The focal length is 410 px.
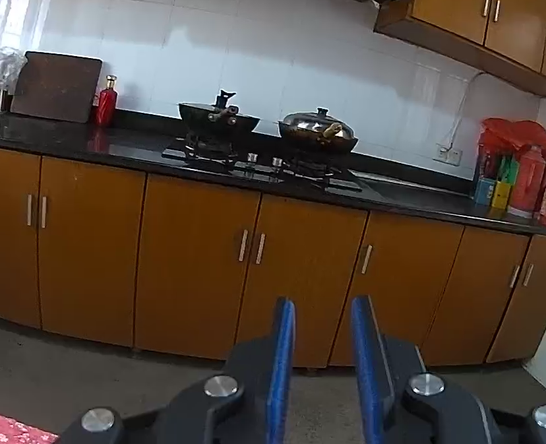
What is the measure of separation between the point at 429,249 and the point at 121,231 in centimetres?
110.3

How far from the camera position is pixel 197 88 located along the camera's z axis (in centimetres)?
170.8

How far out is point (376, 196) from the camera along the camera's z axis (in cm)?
140.8

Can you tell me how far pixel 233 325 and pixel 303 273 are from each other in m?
0.318

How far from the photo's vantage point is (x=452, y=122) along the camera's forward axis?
1895 millimetres

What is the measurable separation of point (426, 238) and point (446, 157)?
729 millimetres

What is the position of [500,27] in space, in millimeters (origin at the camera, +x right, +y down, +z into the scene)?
(971, -856, 1419)

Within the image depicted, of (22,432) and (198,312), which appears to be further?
(198,312)

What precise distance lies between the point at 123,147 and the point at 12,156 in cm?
40.6

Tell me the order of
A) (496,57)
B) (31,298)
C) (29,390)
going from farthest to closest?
1. (496,57)
2. (31,298)
3. (29,390)

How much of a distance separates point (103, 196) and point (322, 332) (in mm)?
920

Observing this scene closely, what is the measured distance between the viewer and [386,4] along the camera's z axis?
1601 mm

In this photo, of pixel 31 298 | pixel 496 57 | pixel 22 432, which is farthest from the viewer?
pixel 496 57

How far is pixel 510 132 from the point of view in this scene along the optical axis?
5.822ft

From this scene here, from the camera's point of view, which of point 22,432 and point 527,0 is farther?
point 527,0

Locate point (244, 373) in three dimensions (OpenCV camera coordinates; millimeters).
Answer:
(-7, 34, 88)

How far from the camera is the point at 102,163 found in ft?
3.947

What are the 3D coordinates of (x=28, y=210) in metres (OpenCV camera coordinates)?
(-0.841, -0.032, 1.207)

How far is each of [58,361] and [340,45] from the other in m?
1.775

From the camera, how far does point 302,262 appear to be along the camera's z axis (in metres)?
1.389

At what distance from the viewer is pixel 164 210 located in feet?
4.183

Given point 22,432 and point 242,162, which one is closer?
point 22,432

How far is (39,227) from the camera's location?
123.0 cm
